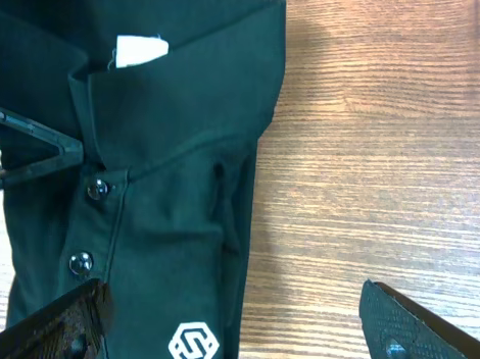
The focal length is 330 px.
Question: Under 8 cm from my fingertips to the dark fabric at pixel column 168, row 117?
Answer: No

Question: How far do the fingertips need to slide left or right to match up with the white tag? Use a full sentence.
Answer: Measured sideways from the fingers, the position of the white tag is 6.6 cm left.

Question: In the gripper frame, how far must I translate up or down so I'm aligned with the white tag? Use a full sentence.
Answer: Aligning the fingers with the white tag, as seen in the wrist camera, takes a vertical move of 5.5 cm up.

